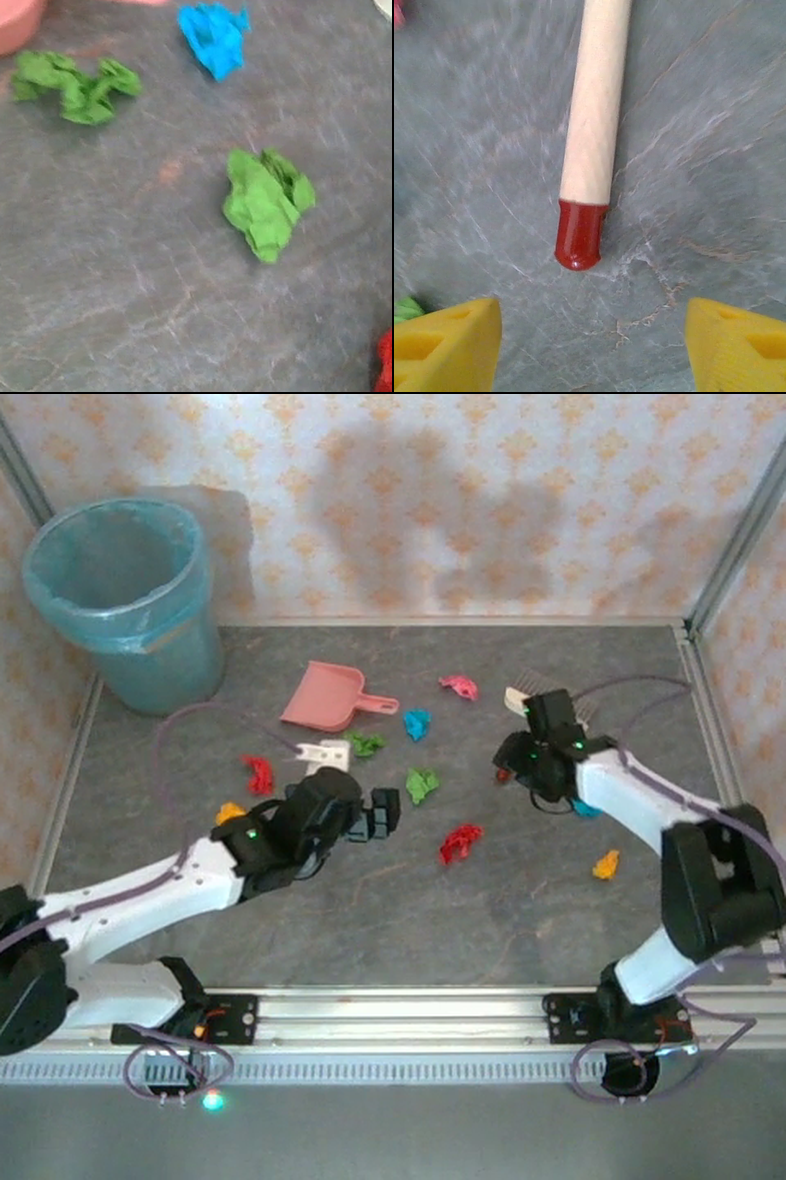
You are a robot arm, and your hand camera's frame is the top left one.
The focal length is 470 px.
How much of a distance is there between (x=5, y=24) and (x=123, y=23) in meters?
0.087

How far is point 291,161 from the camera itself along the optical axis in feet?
1.024

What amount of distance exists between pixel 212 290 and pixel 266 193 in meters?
0.061

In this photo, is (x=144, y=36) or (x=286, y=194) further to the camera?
(x=144, y=36)

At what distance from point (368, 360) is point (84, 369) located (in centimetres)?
15.6

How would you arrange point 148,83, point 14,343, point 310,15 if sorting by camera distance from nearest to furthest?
point 14,343 < point 148,83 < point 310,15

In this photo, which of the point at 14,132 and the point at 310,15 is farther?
the point at 310,15

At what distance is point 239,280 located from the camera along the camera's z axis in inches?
10.54

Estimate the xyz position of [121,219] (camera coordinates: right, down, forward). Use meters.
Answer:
(-0.042, 0.013, 0.267)

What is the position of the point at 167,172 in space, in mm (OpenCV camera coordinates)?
(-17, -14, 286)

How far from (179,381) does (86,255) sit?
8.1 cm

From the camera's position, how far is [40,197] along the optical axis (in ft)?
0.854

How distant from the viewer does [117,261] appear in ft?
0.839

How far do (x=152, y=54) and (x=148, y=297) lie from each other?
0.546ft

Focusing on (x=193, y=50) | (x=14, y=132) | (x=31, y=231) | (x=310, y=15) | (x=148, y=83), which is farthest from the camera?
(x=310, y=15)

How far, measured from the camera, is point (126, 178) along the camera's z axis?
27.8cm

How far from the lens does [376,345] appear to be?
27.0 cm

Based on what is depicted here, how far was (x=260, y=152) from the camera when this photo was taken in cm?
30.9

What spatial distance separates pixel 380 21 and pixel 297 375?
0.992 feet

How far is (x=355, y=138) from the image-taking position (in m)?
0.334

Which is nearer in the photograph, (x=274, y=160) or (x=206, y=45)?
(x=274, y=160)

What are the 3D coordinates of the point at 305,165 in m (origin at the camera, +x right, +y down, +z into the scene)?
(0.073, -0.020, 0.314)

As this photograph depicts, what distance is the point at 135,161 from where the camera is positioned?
284mm
